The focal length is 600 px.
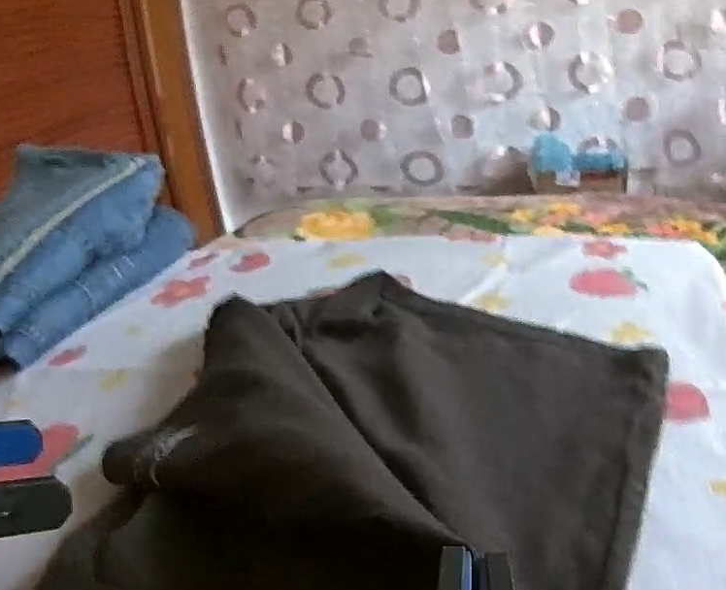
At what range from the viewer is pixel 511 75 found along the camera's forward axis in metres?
1.96

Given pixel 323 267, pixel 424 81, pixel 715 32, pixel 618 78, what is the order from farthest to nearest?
pixel 424 81, pixel 618 78, pixel 715 32, pixel 323 267

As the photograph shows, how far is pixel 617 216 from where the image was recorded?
4.189ft

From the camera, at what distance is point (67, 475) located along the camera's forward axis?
0.943 ft

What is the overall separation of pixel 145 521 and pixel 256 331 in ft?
0.36

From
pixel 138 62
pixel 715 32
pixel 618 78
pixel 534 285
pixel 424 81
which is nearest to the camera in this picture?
pixel 534 285

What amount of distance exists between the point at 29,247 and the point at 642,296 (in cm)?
46.5

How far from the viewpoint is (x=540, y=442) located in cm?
23.6

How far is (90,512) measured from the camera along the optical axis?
25.5 centimetres

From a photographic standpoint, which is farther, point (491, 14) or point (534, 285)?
point (491, 14)

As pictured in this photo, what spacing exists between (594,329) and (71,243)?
1.369ft

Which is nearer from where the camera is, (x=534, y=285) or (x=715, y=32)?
(x=534, y=285)

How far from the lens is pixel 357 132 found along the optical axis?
7.312ft

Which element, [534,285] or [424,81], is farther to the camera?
[424,81]

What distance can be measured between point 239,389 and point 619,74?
1.98 m

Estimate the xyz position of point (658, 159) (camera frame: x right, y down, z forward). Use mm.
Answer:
(987, -507, 1858)

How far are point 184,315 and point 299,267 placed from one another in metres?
0.10

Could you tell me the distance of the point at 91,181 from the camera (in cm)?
50.2

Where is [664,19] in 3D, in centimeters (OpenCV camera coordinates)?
(93.0, -96.9, 166.4)

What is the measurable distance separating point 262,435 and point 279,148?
7.469ft

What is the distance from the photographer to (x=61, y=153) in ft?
1.77

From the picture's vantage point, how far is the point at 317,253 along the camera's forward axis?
1.714ft

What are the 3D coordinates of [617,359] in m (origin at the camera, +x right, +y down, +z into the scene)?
(0.128, 0.030, 0.281)
